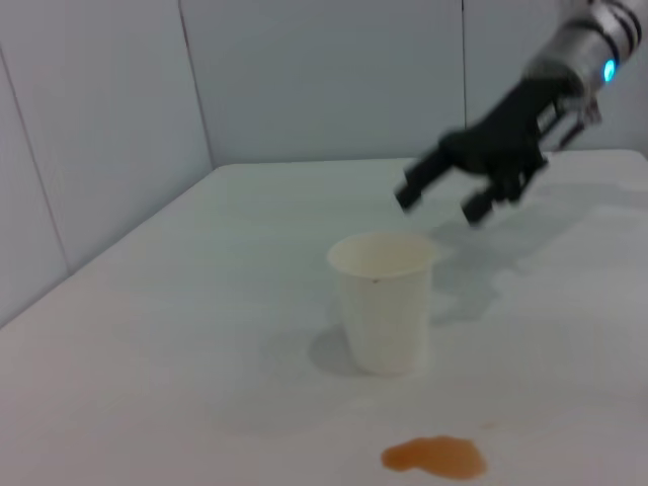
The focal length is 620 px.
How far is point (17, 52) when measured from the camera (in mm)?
556

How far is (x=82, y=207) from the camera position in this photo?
0.646 metres

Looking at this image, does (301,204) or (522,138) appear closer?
(522,138)

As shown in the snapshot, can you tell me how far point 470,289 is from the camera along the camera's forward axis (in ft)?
1.688

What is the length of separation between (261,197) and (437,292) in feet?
1.105

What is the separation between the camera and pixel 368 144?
882 mm

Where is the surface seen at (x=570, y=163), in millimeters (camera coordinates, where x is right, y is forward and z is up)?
(322, 792, 105)

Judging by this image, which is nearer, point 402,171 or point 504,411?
point 504,411

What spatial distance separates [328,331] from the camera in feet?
1.555

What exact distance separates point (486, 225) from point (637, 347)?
0.239 metres

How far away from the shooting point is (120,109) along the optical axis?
0.711m

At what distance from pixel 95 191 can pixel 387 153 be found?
1.341ft

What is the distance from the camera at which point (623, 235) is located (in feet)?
1.910

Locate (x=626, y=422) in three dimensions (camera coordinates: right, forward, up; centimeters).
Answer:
(17.5, 35.3, -10.1)

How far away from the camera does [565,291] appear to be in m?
0.498

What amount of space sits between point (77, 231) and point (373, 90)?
0.432 meters

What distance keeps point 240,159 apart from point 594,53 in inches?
22.07

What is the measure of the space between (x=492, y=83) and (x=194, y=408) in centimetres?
60.4

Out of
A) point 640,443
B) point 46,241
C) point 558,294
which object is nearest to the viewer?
point 640,443

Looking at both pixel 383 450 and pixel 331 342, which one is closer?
pixel 383 450

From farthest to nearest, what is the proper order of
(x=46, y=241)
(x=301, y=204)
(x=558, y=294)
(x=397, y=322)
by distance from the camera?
(x=301, y=204), (x=46, y=241), (x=558, y=294), (x=397, y=322)

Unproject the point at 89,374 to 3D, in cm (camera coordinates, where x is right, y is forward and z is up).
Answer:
(-16.5, 45.0, -9.3)

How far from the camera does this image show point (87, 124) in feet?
2.138
